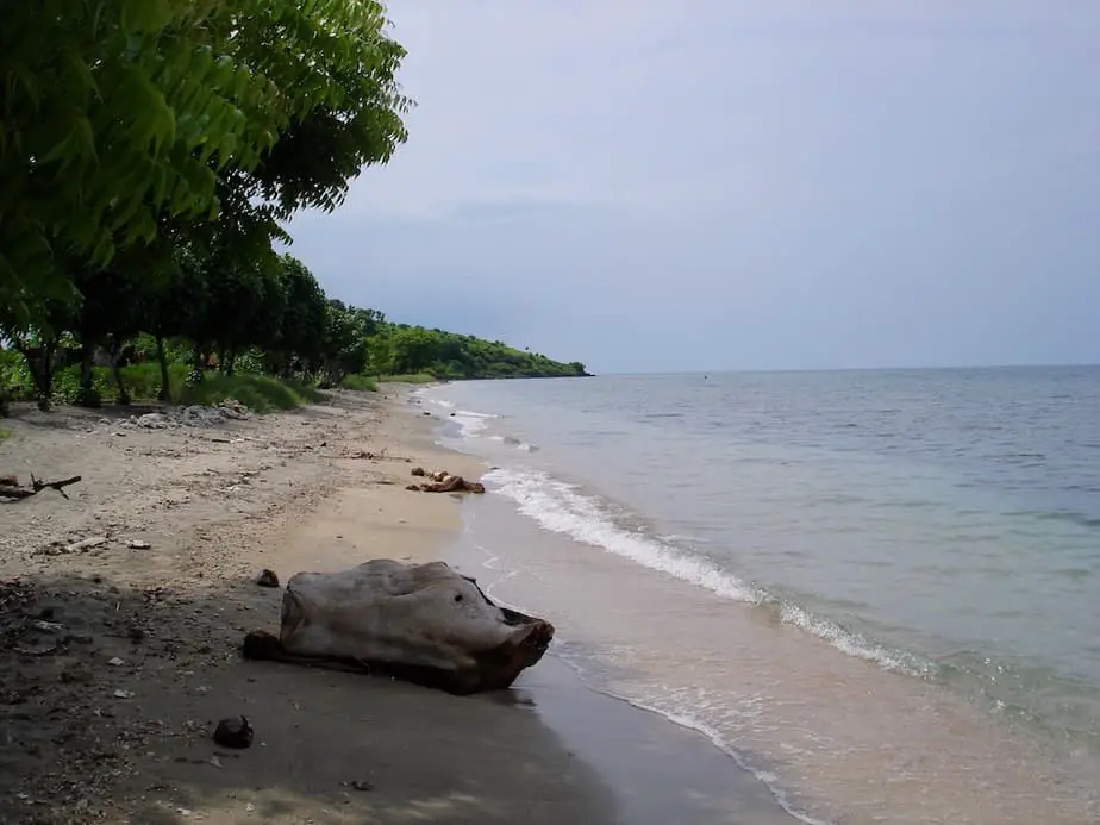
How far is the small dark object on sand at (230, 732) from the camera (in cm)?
434.8
